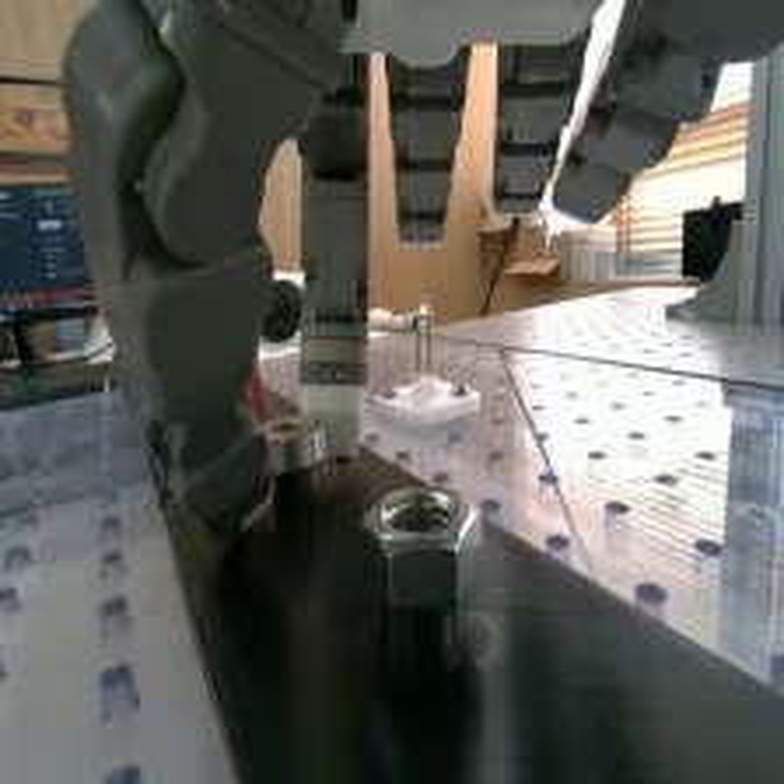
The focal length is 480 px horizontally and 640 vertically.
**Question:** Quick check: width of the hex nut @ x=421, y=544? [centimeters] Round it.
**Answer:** The span of the hex nut @ x=421, y=544 from edge to edge is 2 centimeters.

